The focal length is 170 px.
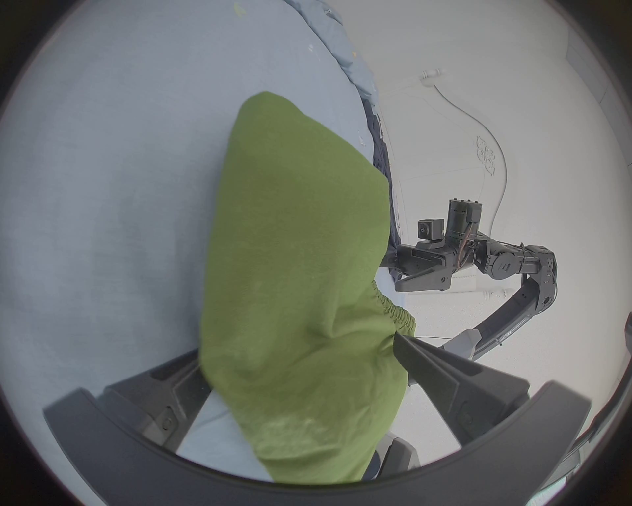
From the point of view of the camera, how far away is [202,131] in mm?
70

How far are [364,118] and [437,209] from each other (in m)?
0.57

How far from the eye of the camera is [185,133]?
0.06 meters

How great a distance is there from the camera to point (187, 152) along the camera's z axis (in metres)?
0.06

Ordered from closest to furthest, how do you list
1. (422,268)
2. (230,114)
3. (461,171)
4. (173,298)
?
1. (173,298)
2. (230,114)
3. (422,268)
4. (461,171)

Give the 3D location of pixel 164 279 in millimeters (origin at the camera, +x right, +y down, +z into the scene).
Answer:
(-62, 11, 56)

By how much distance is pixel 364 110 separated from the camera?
1.655ft

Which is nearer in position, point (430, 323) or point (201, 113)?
point (201, 113)

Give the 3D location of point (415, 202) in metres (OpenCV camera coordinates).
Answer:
(0.522, -0.264, 0.794)

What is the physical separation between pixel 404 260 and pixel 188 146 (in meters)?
0.30

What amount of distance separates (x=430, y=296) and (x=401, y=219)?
0.43 metres

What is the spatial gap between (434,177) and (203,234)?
1016 millimetres

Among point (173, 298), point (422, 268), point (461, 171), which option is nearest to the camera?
point (173, 298)

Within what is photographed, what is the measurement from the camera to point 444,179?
70.5 cm

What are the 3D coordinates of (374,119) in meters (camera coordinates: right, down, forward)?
(0.244, -0.556, 0.573)

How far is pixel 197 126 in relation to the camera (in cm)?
6.7

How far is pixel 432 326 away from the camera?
71.7cm

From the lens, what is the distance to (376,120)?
1.919ft

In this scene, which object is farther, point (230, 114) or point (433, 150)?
point (433, 150)

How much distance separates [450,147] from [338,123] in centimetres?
85.9

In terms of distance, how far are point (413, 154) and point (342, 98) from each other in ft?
2.29

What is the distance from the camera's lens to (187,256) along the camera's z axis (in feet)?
0.21
